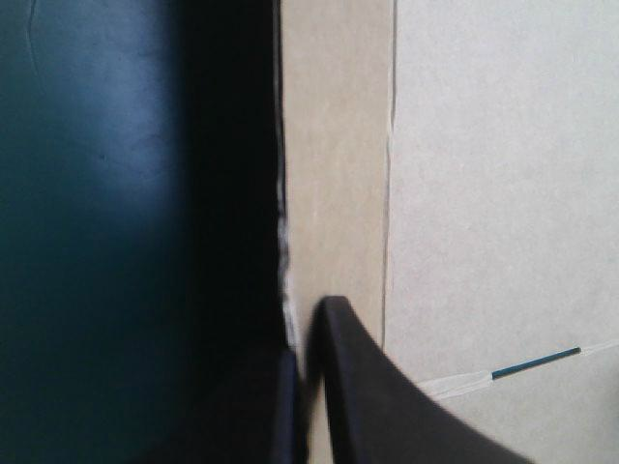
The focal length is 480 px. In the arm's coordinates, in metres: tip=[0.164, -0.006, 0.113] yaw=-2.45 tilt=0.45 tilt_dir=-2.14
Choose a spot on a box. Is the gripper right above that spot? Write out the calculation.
Box: pixel (483, 193)
Where the gripper would land: (258, 281)
Error right in the image ≈ 0.103 m
Error up in the image ≈ 0.016 m
Image right, in the arm's axes = (cos(yaw), sin(yaw)) = (cos(-2.45), sin(-2.45)) = (-0.770, -0.638)
Image up, in the arm's axes = (-sin(yaw), cos(yaw)) = (0.638, -0.770)
Move = error right · image right + error up · image up = 0.103 · (-0.770, -0.638) + 0.016 · (0.638, -0.770) = (-0.069, -0.078) m
New position = tip + move = (0.164, -0.006) + (-0.069, -0.078) = (0.095, -0.084) m
Distance to move = √((-0.069)² + (-0.078)²) = 0.104 m
Lined up (within 0.02 m)? 0.104 ≥ 0.02, so no
